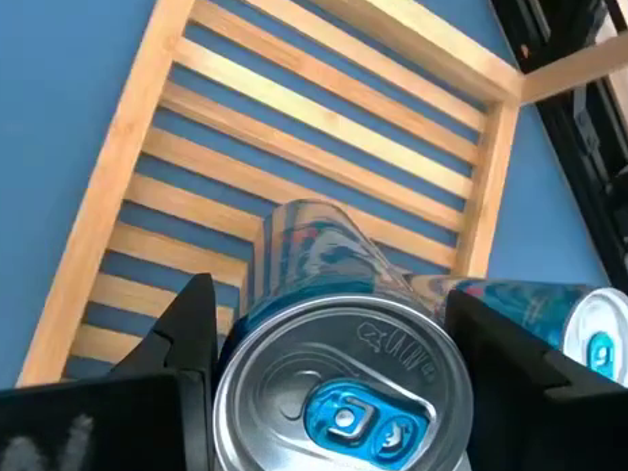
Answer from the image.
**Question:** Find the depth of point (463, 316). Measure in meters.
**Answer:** 0.089 meters

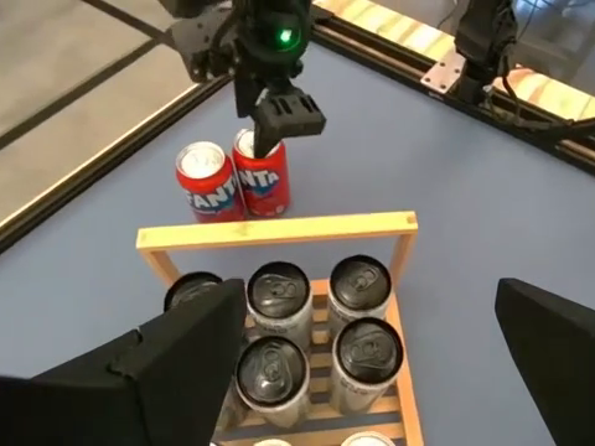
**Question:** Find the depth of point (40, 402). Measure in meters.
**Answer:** 0.045 meters

